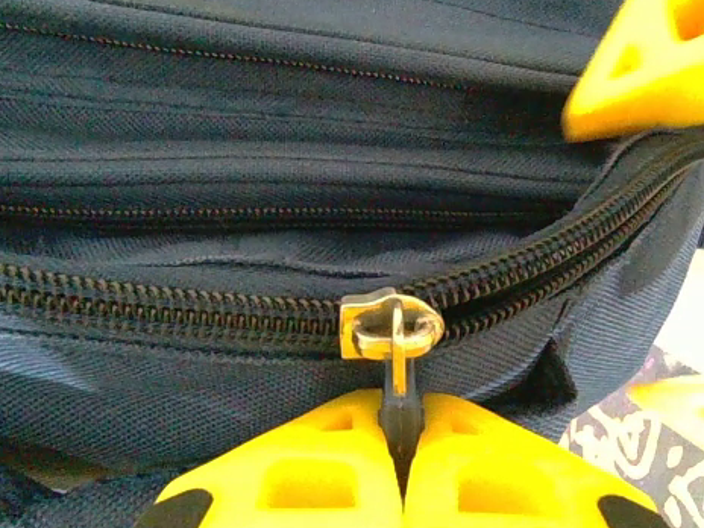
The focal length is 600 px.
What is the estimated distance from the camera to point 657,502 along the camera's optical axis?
0.192 meters

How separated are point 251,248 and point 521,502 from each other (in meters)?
0.075

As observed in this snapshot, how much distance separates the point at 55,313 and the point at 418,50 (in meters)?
0.088

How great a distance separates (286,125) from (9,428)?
3.05 inches

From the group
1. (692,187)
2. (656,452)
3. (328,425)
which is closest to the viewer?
(328,425)

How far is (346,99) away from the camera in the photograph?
5.17 inches

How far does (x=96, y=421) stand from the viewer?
0.323 feet

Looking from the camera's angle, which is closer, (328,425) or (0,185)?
(328,425)

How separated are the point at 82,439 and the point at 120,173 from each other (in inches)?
2.01

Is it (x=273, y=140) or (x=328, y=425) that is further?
(x=273, y=140)

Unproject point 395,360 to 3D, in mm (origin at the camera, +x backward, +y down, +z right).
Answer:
(-77, 12, 6)

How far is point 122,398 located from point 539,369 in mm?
71

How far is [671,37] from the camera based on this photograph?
97 millimetres

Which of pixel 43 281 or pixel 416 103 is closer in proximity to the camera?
pixel 43 281

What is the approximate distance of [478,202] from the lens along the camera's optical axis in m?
0.132

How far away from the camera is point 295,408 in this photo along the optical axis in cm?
9.9

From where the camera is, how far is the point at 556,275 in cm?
9.4

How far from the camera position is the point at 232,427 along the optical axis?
0.100 metres

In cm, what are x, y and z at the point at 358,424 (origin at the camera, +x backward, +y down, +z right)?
(-8.2, 2.2, 0.1)

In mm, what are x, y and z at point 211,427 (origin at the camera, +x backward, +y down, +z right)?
(-100, 27, -23)

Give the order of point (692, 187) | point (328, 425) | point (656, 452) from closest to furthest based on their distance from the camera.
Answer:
point (328, 425)
point (692, 187)
point (656, 452)

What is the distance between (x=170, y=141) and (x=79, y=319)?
0.055 metres

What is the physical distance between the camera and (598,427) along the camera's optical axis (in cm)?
19.0
